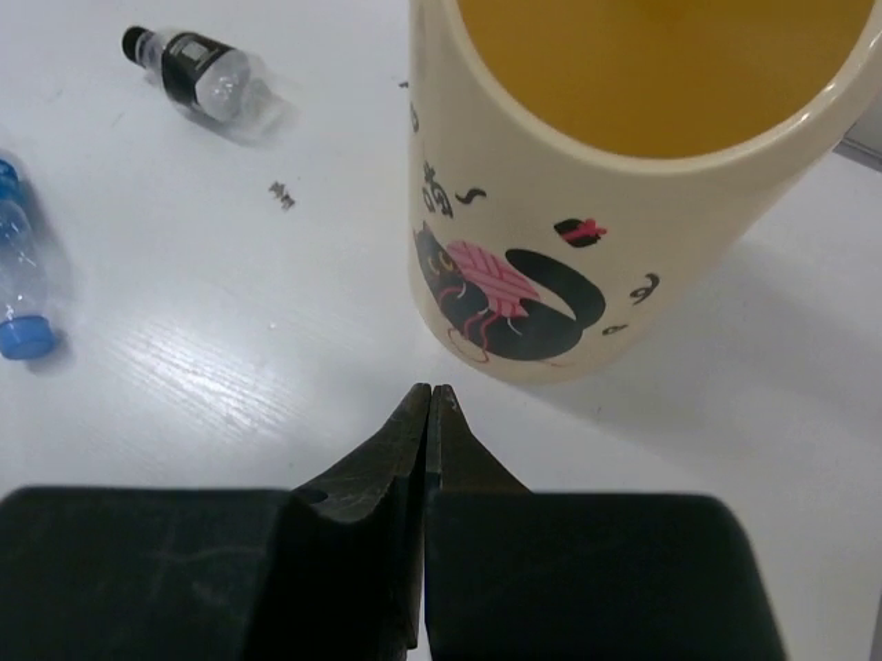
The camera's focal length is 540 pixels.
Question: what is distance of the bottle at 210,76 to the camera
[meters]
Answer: 0.442 meters

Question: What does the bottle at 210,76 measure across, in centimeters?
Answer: 6.0 centimeters

